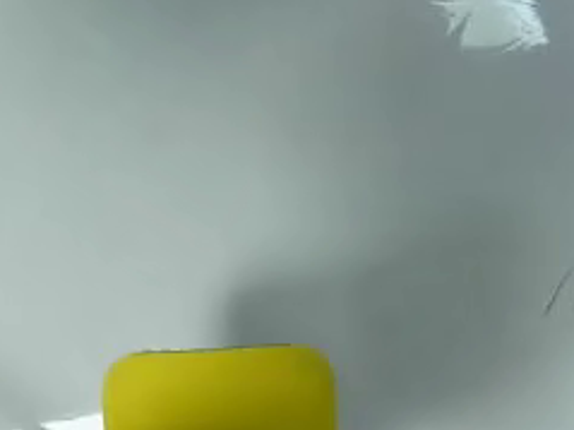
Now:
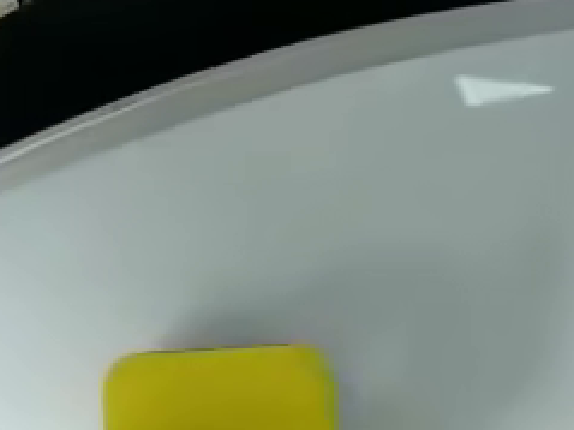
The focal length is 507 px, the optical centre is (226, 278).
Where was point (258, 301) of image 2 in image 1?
out of view
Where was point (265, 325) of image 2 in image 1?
out of view
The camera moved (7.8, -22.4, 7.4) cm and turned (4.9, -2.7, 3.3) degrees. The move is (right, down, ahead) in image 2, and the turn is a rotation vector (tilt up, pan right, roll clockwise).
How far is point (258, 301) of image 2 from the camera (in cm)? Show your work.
Match in image 1: out of view, so can't triangulate
Estimated depth ~ 14.0 cm
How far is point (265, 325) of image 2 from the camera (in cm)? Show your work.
Match in image 1: out of view, so can't triangulate
Estimated depth ~ 13.9 cm
